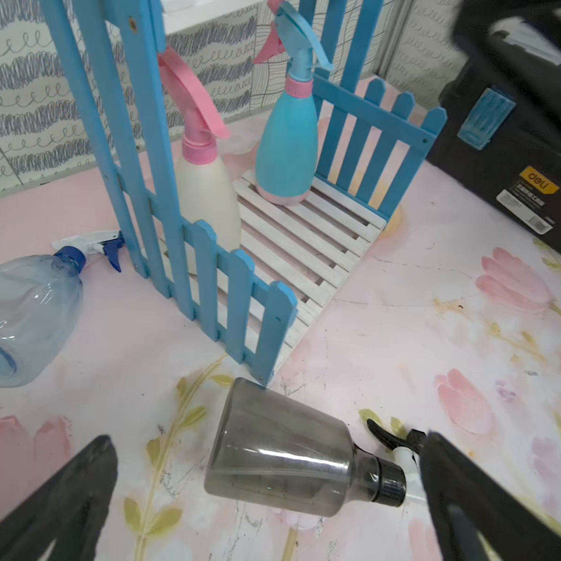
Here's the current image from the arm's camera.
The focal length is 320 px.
Question: Compute the lateral displacement of the light-blue bottle at (288, 147) from the center of the fingertips.
Answer: right 2.5 centimetres

Question: Compute the lateral displacement of the blue trigger at (110, 246) from the center of the fingertips.
Answer: left 19.0 centimetres

Question: In the direction the fingers point, how far is the blue trigger at (110, 246) ahead of the jaws?
Answer: about 29.1 centimetres

Question: How much does the wrist need to advance for the fingertips to be even with the light-blue bottle at (288, 147)?
Answer: about 34.6 centimetres

